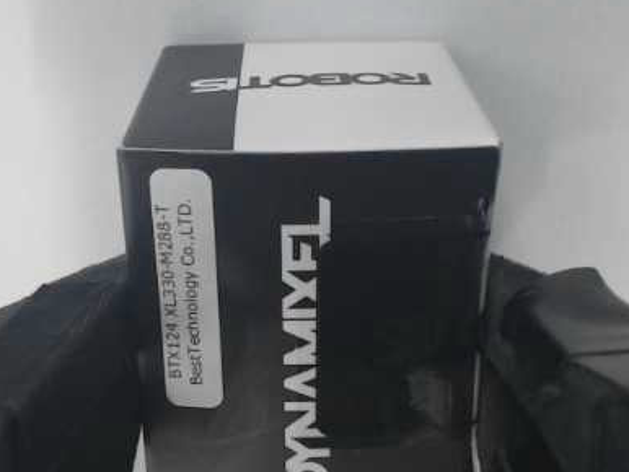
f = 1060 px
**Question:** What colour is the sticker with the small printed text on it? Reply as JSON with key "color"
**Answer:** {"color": "white"}

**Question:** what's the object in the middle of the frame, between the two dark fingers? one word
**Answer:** box

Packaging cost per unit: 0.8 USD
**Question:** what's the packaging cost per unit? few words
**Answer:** 0.8 USD per unit

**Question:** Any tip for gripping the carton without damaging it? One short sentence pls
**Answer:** Grip it by opposite sides with light force so the cardboard doesn't crush.

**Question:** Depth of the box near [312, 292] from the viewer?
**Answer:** Around 5.2 in.

